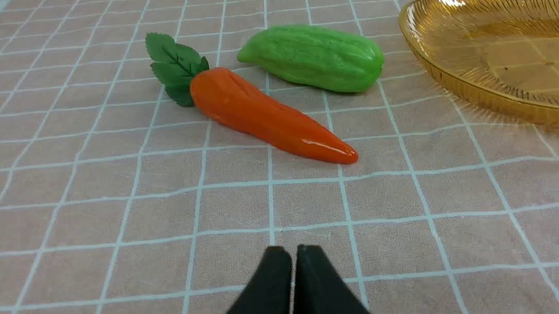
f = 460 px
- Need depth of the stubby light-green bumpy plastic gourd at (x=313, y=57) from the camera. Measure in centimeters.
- 36.3 centimeters
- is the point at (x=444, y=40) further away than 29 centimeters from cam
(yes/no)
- yes
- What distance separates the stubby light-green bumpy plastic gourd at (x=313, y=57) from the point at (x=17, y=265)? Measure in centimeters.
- 24.7 centimeters
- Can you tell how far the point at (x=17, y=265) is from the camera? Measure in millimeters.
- 279 millimeters
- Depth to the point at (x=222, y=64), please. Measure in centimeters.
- 44.0 centimeters
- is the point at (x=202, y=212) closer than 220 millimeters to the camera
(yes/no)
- no
